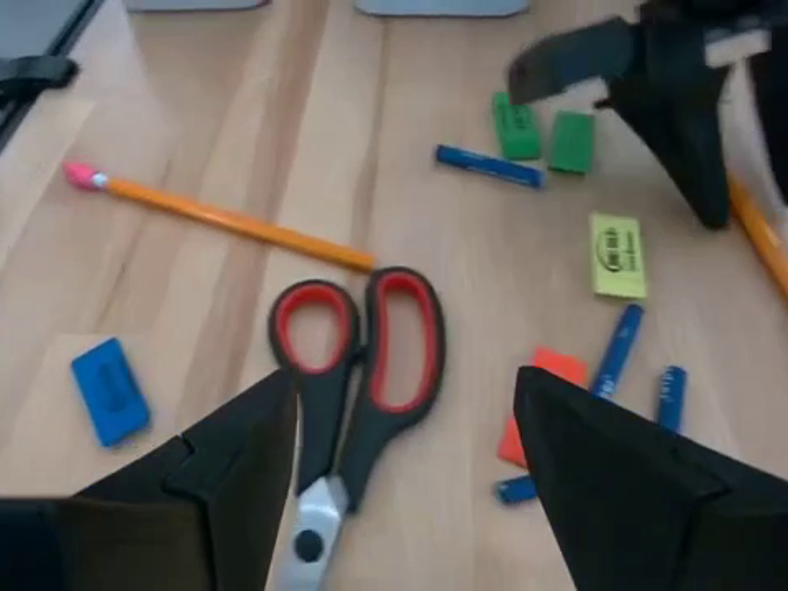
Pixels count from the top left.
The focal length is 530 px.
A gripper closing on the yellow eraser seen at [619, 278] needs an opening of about 21mm.
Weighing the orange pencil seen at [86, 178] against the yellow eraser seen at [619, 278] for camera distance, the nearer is the yellow eraser.
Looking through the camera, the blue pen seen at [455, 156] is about 274mm away.
